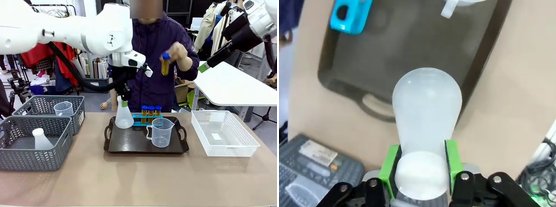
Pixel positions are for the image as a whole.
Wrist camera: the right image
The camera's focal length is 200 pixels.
What distance separates the surface at (525, 112) from the camera? No need to be exact. Reply in plain English. 38 centimetres.
What distance separates the translucent white conical flask at (426, 108) from the camera? No need to be exact. Reply in plain English. 18 centimetres.
What distance separates the surface at (547, 143) from the camera? No need to be exact. Reply in plain English. 54 centimetres.
What distance separates the surface at (333, 40) from the camera? No need to be exact. Reply in plain English. 35 centimetres.
What distance separates the surface at (280, 20) from the camera? No need to be exact. Reply in plain English. 40 centimetres.
What distance separates the surface at (336, 72) from the camera? No need to be exact. Reply in plain English. 38 centimetres.
The surface at (468, 144) is how far from the camera? No need to be exact. Reply in plain English. 42 centimetres or so.
